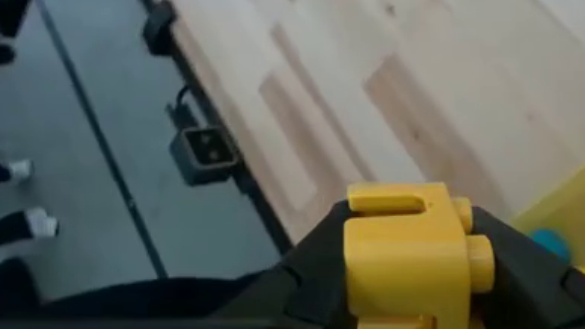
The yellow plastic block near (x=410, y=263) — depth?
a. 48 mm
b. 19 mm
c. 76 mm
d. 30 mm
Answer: c
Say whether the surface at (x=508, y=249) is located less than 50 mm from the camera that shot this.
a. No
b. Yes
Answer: a
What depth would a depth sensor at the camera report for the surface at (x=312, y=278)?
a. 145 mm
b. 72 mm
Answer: b
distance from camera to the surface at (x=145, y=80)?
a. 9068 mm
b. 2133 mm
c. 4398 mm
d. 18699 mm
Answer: b
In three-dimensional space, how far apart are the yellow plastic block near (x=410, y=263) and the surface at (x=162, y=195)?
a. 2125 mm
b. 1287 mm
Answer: a
